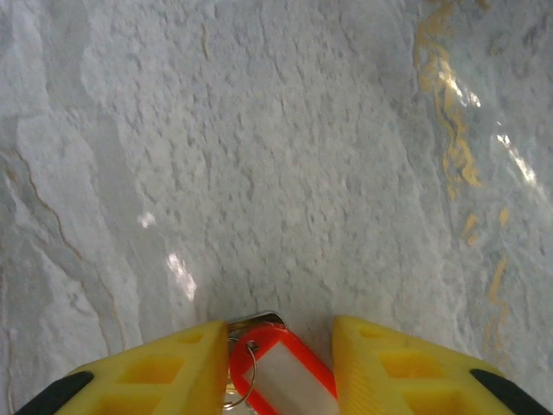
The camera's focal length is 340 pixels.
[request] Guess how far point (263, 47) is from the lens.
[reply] Somewhere near 9.9 cm.
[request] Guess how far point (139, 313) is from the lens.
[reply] Somewhere near 10.0 cm.
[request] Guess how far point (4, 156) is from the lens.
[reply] Somewhere near 10.5 cm.
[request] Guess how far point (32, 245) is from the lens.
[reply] Somewhere near 10.4 cm.
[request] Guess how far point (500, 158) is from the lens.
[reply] Somewhere near 9.2 cm.
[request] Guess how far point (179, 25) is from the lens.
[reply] Somewhere near 10.1 cm.
